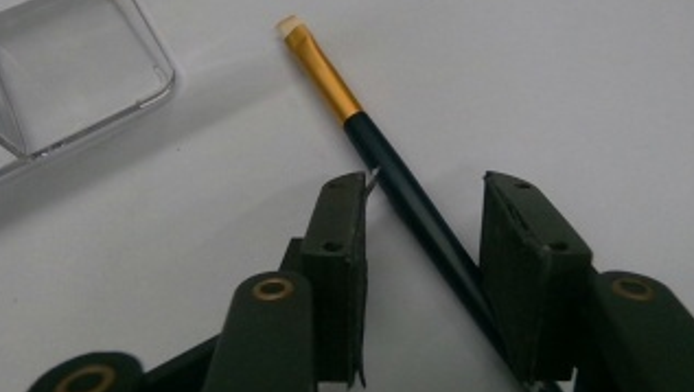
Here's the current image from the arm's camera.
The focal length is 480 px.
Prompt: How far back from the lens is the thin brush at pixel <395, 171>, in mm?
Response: 113 mm.

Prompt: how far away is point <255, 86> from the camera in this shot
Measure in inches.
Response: 5.2 in.

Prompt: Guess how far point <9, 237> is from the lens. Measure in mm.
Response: 117 mm.

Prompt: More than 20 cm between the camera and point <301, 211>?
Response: No.

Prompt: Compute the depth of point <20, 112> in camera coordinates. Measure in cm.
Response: 13.1 cm.

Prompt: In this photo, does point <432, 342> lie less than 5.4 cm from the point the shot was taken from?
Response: No.

